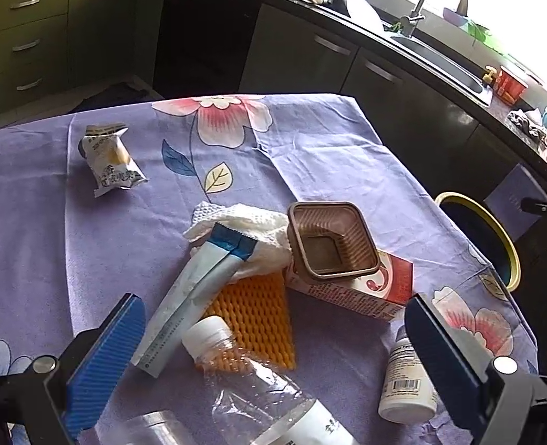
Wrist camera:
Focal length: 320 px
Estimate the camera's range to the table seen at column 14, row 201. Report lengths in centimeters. 24.0 cm
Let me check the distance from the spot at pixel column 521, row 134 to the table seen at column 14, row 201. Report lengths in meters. 1.053 m
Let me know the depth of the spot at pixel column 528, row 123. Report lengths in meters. 0.700 m
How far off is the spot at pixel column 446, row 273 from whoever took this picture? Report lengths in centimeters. 35.4 cm
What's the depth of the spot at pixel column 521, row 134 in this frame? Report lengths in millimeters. 673 mm
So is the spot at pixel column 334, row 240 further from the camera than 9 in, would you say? yes
